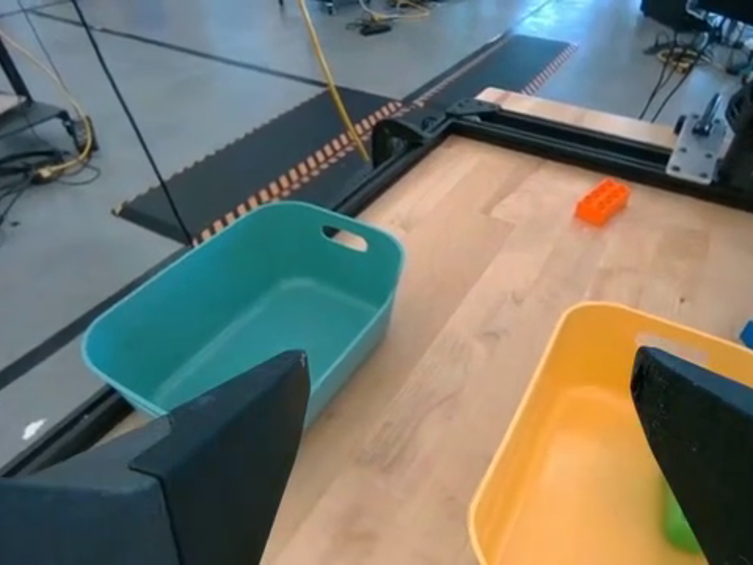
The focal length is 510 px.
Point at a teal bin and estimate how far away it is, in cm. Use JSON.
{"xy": [275, 291], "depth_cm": 45.7}
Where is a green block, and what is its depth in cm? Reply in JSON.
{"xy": [673, 532], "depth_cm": 29.4}
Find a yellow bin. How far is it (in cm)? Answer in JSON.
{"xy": [565, 509], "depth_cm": 31.8}
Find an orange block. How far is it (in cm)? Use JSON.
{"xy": [606, 198], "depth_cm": 55.7}
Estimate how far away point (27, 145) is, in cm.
229.2
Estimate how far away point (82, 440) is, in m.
0.34
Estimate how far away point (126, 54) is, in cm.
331.0
